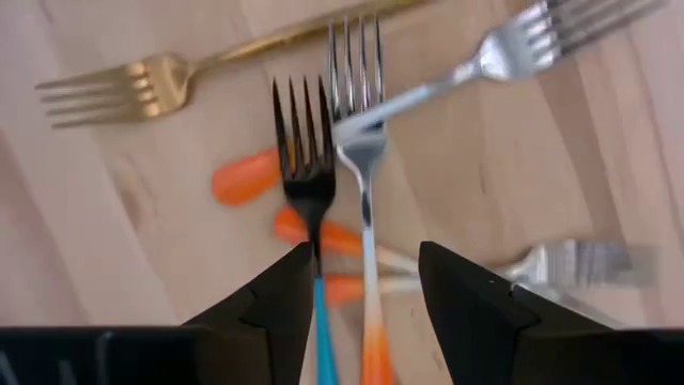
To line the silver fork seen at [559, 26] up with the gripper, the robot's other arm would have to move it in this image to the left.
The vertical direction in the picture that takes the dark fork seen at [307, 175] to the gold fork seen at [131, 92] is up.
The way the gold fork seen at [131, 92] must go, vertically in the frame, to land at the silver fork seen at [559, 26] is up.
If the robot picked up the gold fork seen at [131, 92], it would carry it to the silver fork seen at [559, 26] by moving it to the right in the frame.
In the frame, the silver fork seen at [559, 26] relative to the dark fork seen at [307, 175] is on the right.
